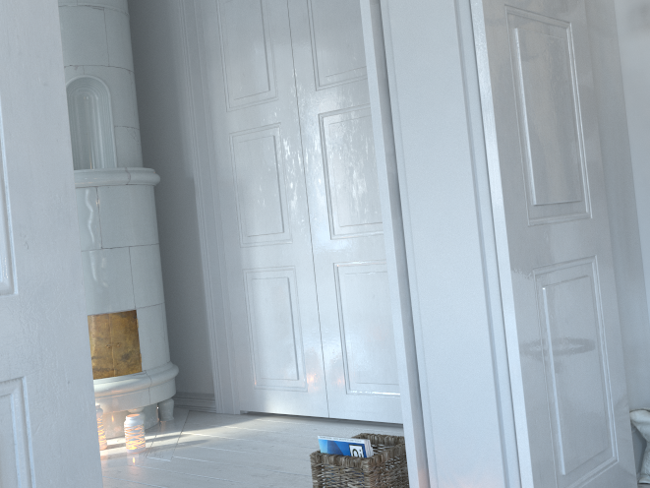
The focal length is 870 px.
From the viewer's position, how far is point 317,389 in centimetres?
431

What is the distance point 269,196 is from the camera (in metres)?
4.41

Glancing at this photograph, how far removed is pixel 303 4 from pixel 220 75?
66 cm

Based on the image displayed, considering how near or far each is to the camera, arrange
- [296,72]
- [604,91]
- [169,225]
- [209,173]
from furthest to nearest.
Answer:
[169,225]
[209,173]
[296,72]
[604,91]

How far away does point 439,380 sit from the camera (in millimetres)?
2439

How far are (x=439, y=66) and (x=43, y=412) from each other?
4.99 ft

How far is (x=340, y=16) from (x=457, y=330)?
212 centimetres

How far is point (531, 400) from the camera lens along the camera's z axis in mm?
2292

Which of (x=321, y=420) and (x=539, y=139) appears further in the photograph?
(x=321, y=420)

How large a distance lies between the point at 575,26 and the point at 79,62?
262 cm

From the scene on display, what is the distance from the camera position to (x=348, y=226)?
4.11m

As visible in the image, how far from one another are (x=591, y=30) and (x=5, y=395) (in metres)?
2.45

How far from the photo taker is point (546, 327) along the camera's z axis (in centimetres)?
240

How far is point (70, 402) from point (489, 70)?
56.7 inches

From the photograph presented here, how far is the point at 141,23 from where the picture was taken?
16.6 feet

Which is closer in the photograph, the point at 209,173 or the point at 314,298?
the point at 314,298

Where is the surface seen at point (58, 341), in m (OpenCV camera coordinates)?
(-0.38, 0.14, 1.25)

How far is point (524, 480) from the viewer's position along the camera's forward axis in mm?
2280

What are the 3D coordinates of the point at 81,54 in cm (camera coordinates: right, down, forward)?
(-123, -95, 434)

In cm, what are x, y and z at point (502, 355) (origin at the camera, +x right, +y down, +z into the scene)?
(47, 29, 232)

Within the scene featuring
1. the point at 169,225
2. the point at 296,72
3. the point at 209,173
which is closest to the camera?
the point at 296,72

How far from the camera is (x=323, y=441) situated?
2646 mm

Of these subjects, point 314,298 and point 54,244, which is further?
point 314,298
